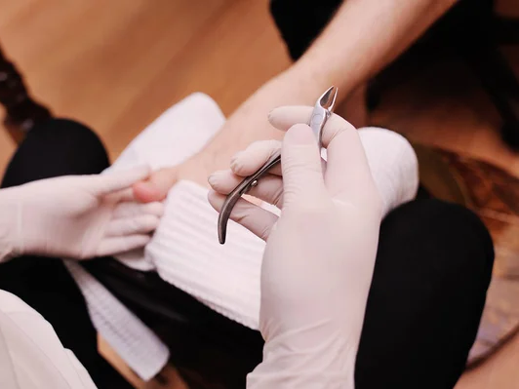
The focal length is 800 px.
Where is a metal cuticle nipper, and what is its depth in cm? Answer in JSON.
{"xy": [275, 159], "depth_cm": 54.5}
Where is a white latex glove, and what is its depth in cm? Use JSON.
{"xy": [55, 219], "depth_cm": 68.0}
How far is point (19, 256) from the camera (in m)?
0.686
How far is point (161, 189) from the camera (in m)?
0.690
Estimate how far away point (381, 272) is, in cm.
64.2
